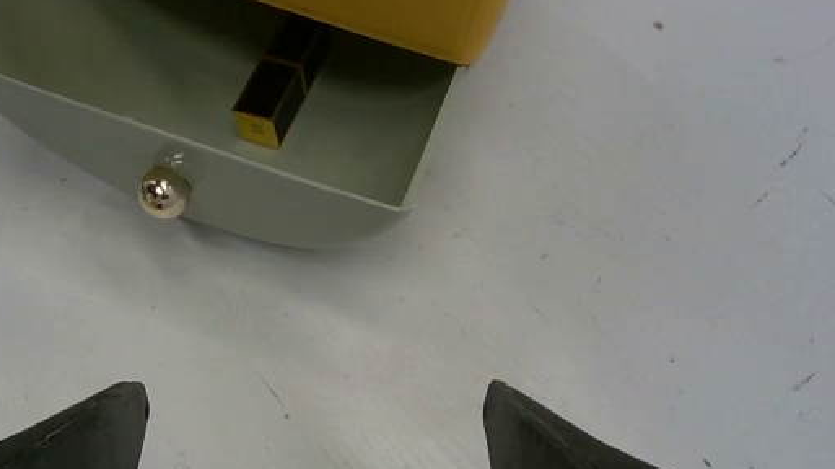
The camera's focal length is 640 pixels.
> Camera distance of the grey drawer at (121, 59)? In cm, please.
Approximately 33.4 cm.
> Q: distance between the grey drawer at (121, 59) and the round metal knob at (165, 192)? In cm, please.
Approximately 10.7 cm.
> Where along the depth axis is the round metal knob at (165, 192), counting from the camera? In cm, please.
Approximately 27.7 cm.
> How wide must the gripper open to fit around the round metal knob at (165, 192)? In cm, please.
Approximately 2.1 cm.
